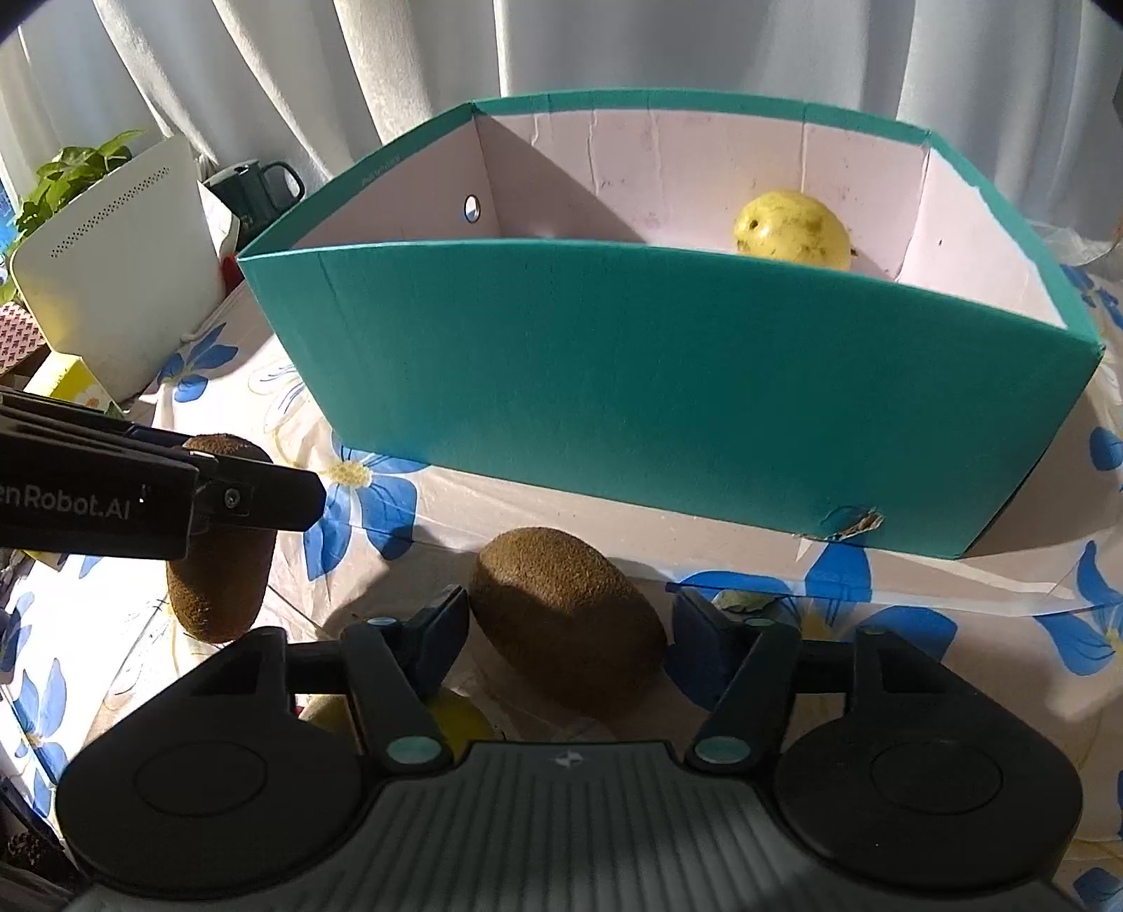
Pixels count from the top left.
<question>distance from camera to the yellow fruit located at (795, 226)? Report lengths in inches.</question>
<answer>9.0 inches</answer>
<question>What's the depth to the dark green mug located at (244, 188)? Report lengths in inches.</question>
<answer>16.6 inches</answer>
